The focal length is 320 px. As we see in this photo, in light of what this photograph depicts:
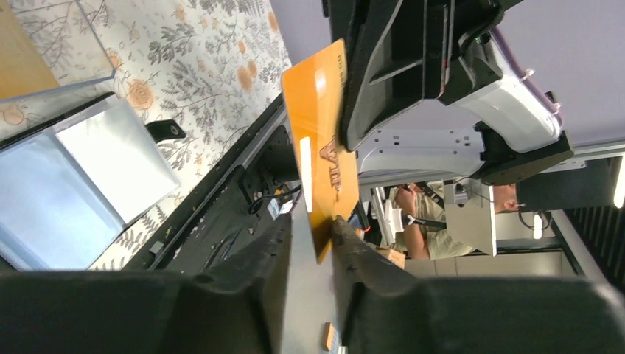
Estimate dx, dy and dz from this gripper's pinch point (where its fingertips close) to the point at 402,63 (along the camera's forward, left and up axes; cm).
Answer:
(2.3, -5.0, 8.3)

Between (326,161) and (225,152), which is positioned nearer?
(326,161)

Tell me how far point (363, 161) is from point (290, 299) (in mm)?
275

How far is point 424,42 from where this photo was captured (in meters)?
0.172

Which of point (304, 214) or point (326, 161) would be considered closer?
point (326, 161)

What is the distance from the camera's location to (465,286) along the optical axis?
33mm

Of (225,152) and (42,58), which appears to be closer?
(42,58)

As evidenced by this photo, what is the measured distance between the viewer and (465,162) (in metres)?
0.459

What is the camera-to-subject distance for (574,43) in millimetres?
617

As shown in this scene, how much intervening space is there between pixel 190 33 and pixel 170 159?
17.8 centimetres

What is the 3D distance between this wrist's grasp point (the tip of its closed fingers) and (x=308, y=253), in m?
0.522

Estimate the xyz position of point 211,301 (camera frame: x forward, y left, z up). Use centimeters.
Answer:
(4.4, 1.4, -1.7)

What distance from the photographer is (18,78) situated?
0.705 ft

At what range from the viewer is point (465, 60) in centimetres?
26.9

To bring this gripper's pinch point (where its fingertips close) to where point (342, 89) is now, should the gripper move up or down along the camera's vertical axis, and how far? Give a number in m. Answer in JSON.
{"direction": "up", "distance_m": 0.059}

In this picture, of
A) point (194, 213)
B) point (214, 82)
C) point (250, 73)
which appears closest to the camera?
point (194, 213)

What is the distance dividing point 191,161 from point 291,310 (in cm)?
32.1

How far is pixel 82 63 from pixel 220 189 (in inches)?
7.94

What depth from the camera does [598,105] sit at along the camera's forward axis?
0.674 meters

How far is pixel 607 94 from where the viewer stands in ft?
2.165

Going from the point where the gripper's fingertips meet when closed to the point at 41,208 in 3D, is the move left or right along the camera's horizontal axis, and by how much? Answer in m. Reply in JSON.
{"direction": "left", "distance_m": 0.185}

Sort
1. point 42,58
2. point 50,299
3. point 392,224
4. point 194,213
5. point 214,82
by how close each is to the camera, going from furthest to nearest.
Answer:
point 392,224 → point 214,82 → point 194,213 → point 42,58 → point 50,299

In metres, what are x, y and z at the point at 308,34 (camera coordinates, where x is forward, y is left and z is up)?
(0.703, 0.012, 0.325)

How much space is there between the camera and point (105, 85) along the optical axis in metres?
0.283

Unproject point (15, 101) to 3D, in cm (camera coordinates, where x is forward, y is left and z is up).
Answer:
(21.7, 20.6, 5.5)

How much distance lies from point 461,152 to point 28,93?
476 millimetres

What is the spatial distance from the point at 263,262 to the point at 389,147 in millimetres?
402
